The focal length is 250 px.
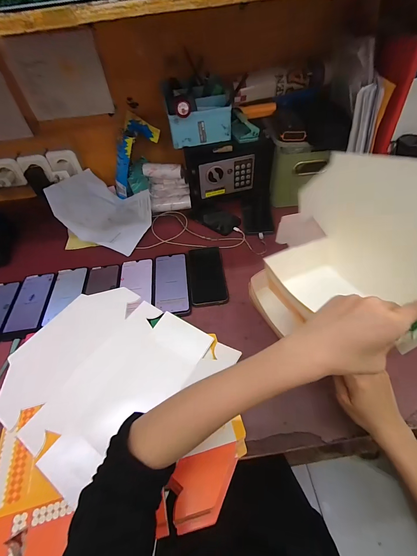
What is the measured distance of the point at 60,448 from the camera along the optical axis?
0.367m

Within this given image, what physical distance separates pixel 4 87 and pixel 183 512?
92.5 cm

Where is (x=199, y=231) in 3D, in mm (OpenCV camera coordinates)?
(-24, -124, 679)

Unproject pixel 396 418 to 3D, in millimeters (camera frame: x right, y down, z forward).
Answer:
(245, 182, 328)

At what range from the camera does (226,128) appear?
0.613 meters

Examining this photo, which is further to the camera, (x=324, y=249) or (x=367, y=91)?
(x=367, y=91)

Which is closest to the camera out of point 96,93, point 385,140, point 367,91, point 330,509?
point 367,91

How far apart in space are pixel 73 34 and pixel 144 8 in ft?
1.324

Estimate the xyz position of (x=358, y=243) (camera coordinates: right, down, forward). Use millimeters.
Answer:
(212, -48, 358)

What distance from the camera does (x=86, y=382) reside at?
16.54 inches

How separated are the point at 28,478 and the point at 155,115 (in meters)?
0.823

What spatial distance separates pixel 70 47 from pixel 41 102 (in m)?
0.151

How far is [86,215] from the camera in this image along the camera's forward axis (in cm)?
68.9

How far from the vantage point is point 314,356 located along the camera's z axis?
0.227 m

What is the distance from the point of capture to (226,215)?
778mm

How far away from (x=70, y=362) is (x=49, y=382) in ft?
0.131

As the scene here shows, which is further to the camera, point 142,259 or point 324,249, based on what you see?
point 142,259

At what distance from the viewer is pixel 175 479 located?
1.072ft

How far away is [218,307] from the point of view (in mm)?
525

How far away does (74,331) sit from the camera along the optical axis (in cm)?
46.3

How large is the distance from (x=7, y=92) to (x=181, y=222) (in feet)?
1.700

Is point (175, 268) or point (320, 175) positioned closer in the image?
point (320, 175)

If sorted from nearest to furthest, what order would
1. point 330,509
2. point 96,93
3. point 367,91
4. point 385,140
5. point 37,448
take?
point 37,448, point 367,91, point 385,140, point 96,93, point 330,509
